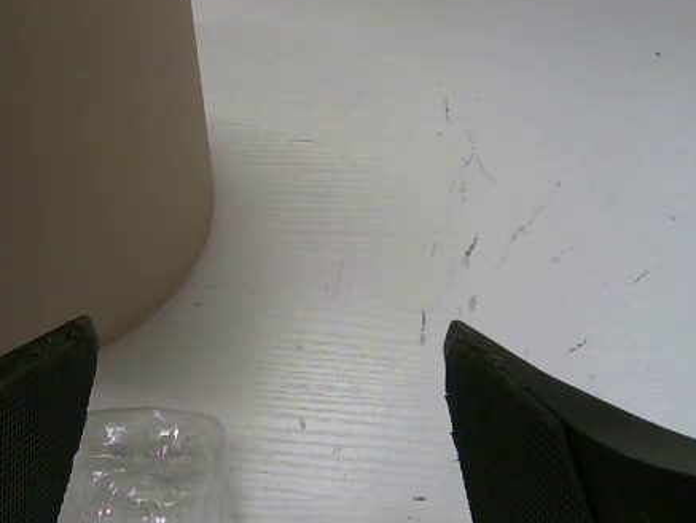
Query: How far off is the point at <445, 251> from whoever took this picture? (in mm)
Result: 285
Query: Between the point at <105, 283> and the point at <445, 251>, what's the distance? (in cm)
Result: 14.8
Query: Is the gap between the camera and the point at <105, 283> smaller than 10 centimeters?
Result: No.
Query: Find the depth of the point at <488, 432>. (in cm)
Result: 11.7
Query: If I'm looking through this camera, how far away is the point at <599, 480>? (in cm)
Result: 7.5
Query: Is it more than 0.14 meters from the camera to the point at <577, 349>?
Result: Yes.
